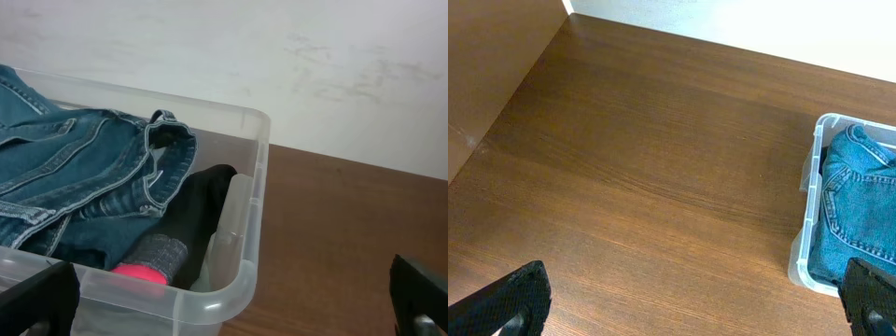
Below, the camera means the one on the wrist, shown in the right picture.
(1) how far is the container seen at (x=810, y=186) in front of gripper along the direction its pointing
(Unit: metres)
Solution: Approx. 0.313 metres.
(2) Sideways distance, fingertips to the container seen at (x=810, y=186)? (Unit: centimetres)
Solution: 16.1 centimetres right.
